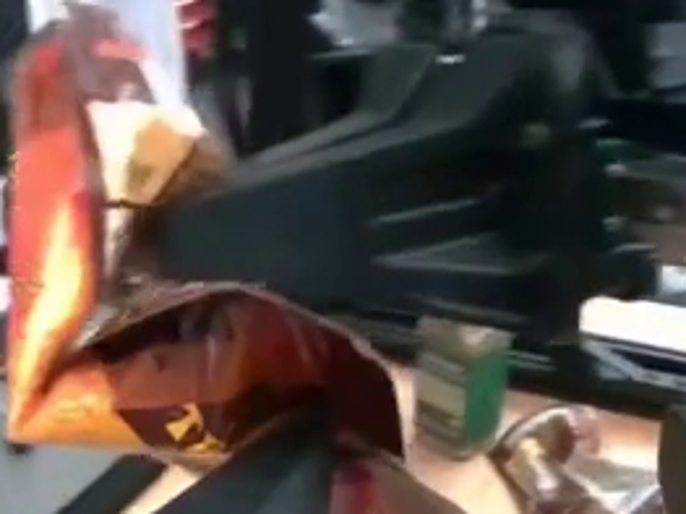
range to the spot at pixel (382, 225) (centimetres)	16.0
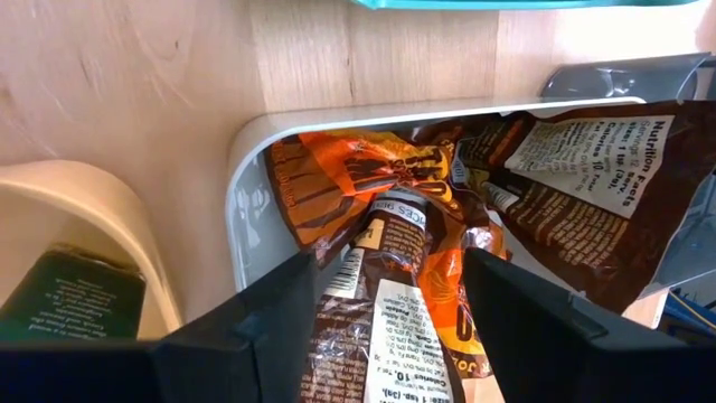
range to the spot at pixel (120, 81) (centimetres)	14.9
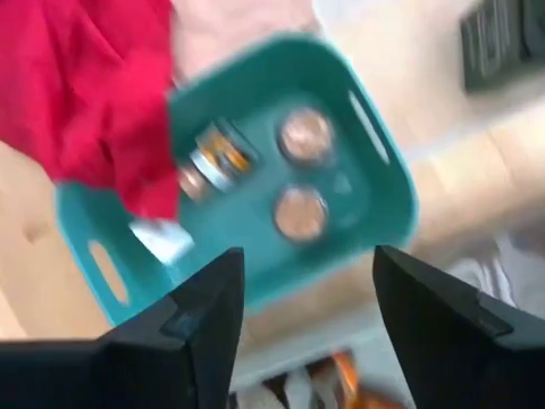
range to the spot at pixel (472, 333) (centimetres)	6.3
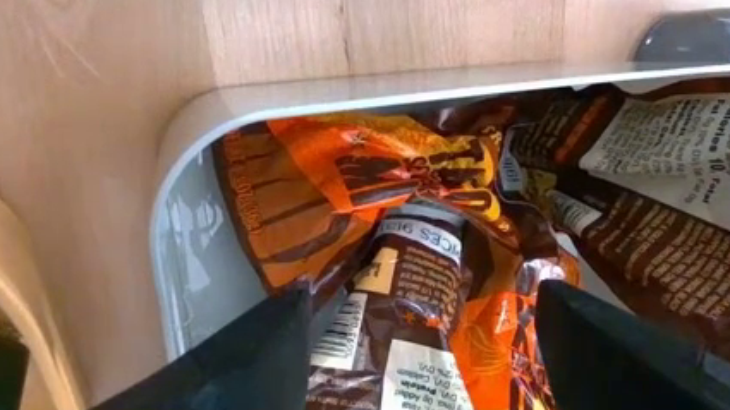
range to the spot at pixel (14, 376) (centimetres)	14.8
